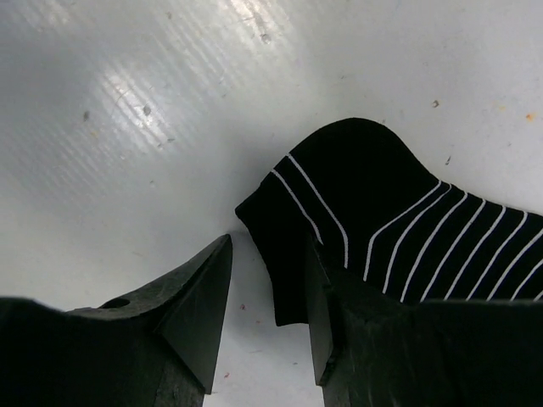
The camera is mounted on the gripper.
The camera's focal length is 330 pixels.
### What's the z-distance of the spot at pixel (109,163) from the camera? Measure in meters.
Roughly 0.138 meters from the viewpoint.

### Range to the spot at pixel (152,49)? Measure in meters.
Close to 0.126 meters.

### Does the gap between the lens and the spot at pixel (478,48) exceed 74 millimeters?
Yes.

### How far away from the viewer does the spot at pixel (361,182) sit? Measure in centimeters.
14.3 centimeters.

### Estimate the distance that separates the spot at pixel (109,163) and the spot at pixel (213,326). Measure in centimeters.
8.1 centimeters or so.

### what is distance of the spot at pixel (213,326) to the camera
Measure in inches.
Depth: 4.2 inches.

